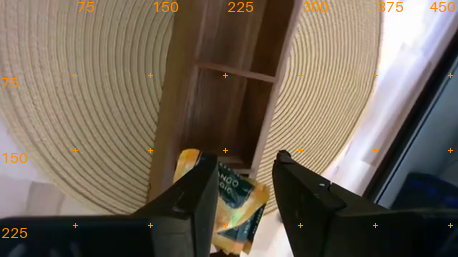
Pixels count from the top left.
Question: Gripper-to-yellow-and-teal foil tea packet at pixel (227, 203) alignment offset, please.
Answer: 0.4 inches to the left and 1.9 inches down

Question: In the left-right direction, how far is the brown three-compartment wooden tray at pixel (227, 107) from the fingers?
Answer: 0.4 inches to the left

